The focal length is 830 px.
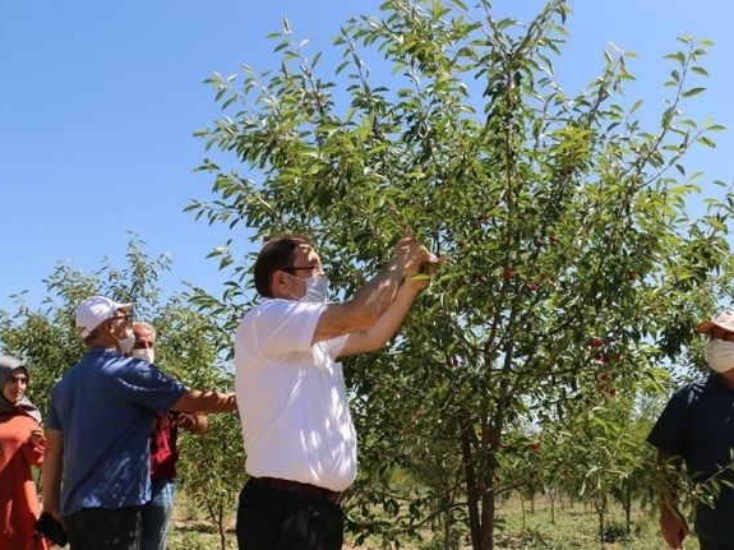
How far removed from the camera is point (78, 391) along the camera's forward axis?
362 centimetres

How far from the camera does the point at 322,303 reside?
2.75 meters

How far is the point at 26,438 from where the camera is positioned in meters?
4.98

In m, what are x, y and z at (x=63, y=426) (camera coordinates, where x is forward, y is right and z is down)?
(3.74, -1.35, 0.68)

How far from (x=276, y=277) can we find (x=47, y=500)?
1.90m

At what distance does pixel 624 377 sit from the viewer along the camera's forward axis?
3.41 meters

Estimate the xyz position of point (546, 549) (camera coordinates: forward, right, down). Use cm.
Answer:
(1506, 328, 500)

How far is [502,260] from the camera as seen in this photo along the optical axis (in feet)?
11.0

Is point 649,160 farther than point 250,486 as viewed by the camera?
Yes

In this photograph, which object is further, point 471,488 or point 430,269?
point 471,488

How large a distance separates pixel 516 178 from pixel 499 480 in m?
1.31

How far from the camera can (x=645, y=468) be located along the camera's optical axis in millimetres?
3262

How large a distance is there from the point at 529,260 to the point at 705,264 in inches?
29.6

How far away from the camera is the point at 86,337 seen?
3822 millimetres

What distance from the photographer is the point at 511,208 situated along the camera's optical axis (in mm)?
3328

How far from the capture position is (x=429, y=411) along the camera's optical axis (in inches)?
131

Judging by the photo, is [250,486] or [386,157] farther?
[386,157]

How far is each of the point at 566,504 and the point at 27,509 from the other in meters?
35.8

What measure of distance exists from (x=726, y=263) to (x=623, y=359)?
25.0 inches

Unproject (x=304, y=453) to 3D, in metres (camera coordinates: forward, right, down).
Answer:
(2.51, -0.19, 0.54)

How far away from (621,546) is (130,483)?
18153 millimetres
